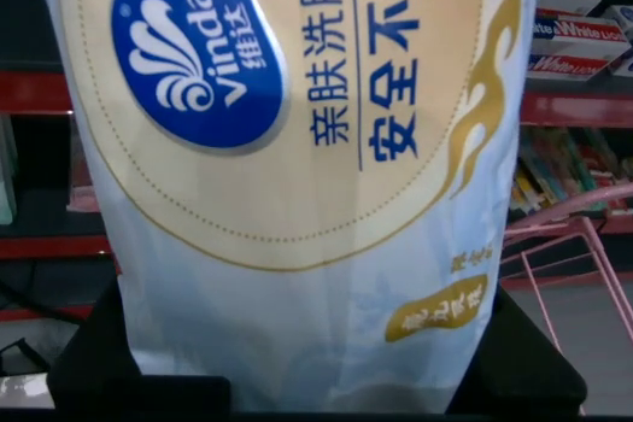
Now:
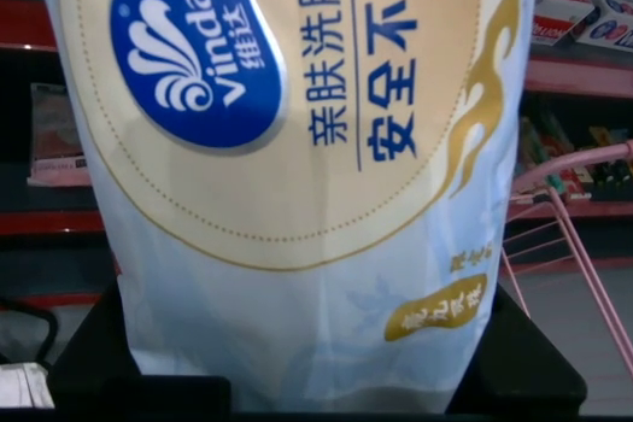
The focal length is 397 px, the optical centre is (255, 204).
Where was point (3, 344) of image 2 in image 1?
[45, 349]
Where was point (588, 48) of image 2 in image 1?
[626, 81]
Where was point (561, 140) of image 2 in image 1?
[602, 151]
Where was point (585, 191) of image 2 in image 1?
[628, 206]
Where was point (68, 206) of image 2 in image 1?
[104, 231]
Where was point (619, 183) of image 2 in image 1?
out of view
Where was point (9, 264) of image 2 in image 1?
[50, 276]
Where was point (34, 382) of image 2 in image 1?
hidden
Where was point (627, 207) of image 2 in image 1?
out of view
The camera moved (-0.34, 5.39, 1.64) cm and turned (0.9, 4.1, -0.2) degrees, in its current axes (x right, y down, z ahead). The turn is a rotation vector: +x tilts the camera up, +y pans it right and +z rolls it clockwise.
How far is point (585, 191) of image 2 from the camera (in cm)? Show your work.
In image 1: (628, 206)
Lens distortion: small
With the camera's turn undone = (628, 206) rotated by (-0.9, -4.1, 0.2) degrees = (578, 213)
Shift in y = 213 − 191 = 22 px
Pixels from centre = 213 − 204 = 9 px
Depth = (focal length × move down − pixels from centre × move ahead) / shift = (397 × 5.39 − 9 × 1.64) / 22 = (2139.83 − 14.76) / 22 = 2125.07 / 22 = 96.6 cm
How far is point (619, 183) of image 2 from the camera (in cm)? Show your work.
In image 1: out of view, so can't triangulate
Depth ≈ 99.6 cm
